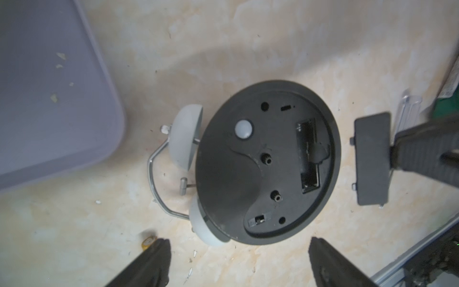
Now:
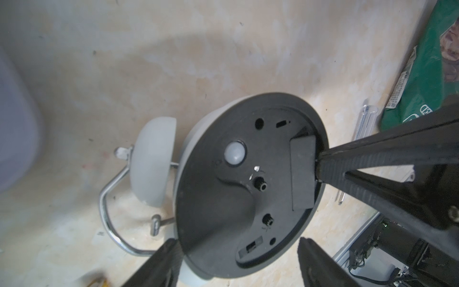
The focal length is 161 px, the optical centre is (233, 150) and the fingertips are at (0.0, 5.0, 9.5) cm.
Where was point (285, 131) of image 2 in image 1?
[290, 114]
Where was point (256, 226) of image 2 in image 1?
[264, 200]
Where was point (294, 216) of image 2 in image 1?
[305, 200]
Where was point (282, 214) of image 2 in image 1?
[291, 195]
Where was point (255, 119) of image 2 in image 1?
[261, 102]
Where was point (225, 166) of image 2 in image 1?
[234, 139]
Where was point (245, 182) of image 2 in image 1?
[253, 155]
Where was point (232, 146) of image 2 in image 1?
[241, 123]
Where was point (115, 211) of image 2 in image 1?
[164, 185]
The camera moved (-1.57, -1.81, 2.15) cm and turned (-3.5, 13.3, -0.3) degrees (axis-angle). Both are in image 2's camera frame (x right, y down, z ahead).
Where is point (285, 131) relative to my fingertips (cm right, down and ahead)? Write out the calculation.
Same point in image 1: (290, 114)
Lens distortion: small
With the camera's turn undone = (290, 114) rotated by (3.5, -13.3, 0.3) degrees = (251, 106)
Parallax in x = 251 - 285 = -34 px
Pixels from centre = 251 - 233 = 18 px
Depth = (focal length * move right - pixels from centre * move ahead) / parallax = (161 * (-1.57) - 18 * 2.15) / (-34) = (-252.77 - 38.7) / (-34) = -291.47 / (-34) = 8.6 cm
Right of the camera = (x - centre x) * depth / focal length = (285 - 233) * 8.6 / 161 = 2.8 cm
Down from the camera = (y - centre y) * depth / focal length = (131 - 150) * 8.6 / 161 = -1.0 cm
Offset = (right, down, depth) - fingertips = (2.8, -1.0, 8.6) - (0.0, 5.0, 9.5) = (2.8, -6.0, -0.9) cm
Between the fingers? no
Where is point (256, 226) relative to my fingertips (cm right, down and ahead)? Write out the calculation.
Same point in image 1: (264, 200)
Lens distortion: small
With the camera's turn undone = (264, 200) rotated by (3.5, -13.3, 0.3) degrees = (226, 189)
Parallax in y = 189 - 226 = -37 px
Pixels from centre = 189 - 150 = 39 px
Depth = (focal length * move down - pixels from centre * move ahead) / parallax = (161 * (-1.81) - 39 * 2.15) / (-37) = (-291.41 - 83.85) / (-37) = -375.26 / (-37) = 10.1 cm
Right of the camera: about 1.4 cm
Down from the camera: about 4.5 cm
Offset = (right, down, depth) - fingertips = (1.4, 4.5, 10.1) - (0.0, 5.0, 9.5) = (1.4, -0.5, 0.6) cm
Between the fingers? maybe
